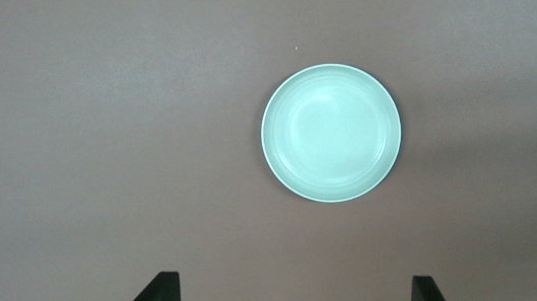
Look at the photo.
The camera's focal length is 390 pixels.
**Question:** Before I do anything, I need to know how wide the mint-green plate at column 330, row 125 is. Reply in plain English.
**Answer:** It's about 18.7 centimeters across.

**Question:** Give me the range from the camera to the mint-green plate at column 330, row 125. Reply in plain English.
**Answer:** Maybe 54.2 centimeters.

